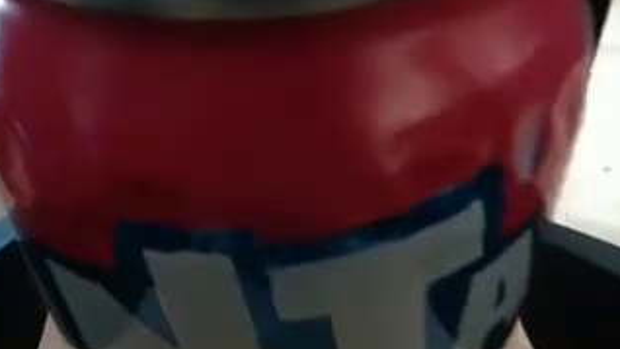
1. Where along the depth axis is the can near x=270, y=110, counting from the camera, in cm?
5.5
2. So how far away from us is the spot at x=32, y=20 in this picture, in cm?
5.7
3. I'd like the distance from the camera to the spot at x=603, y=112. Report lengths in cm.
22.8
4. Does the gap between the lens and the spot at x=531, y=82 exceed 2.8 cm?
yep
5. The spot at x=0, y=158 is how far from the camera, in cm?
6.3
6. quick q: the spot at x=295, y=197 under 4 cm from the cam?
nope
